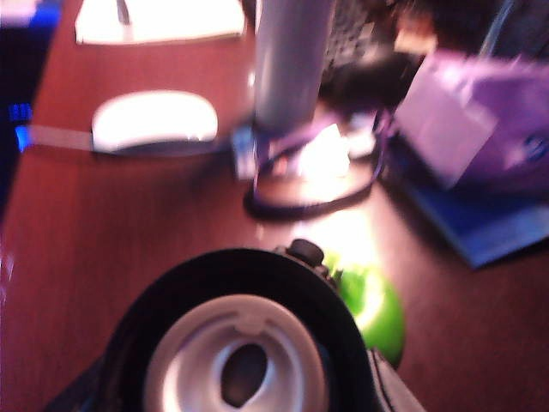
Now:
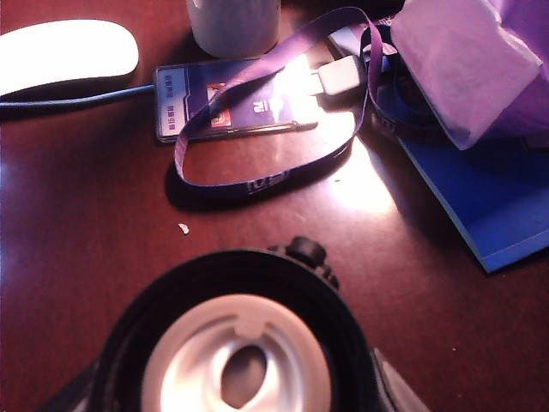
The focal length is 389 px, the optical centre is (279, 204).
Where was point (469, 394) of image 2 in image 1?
[469, 342]
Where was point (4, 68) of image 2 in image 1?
[123, 123]
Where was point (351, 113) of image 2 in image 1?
[370, 165]
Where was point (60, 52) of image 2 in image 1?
[164, 116]
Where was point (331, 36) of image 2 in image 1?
[353, 115]
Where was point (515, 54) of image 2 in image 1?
[479, 124]
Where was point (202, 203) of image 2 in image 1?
[270, 217]
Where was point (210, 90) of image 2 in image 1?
[271, 147]
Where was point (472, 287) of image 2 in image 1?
[464, 277]
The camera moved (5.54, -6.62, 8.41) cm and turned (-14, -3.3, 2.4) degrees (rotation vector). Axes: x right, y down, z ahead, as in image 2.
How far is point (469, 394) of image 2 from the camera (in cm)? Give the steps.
Match in image 1: (469, 342)
Lens distortion: small
Corrected for the turn = (469, 342) rotated by (14, 3.3, -2.4) degrees = (490, 236)
Disparity in y = 236 − 394 = -158 px
Pixels from centre = 236 − 204 = 32 px
Depth = (focal length × move down − pixels from centre × move ahead) / disparity = (389 × (-6.62) − 32 × 8.41) / (-158) = (-2575.18 − 269.12) / (-158) = -2844.3 / (-158) = 18.0 cm
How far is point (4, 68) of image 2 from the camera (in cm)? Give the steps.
Match in image 1: (123, 123)
Lens distortion: small
Corrected for the turn = (123, 123) rotated by (14, 3.3, -2.4) degrees = (131, 26)
Disparity in x = 131 − 4 = 127 px
Pixels from centre = 131 − 279 = -148 px
Depth = (focal length × move right − pixels from centre × move ahead) / disparity = (389 × 5.54 − (-148) × 8.41) / 127 = (2155.06 − (-1244.68)) / 127 = 3399.74 / 127 = 26.8 cm
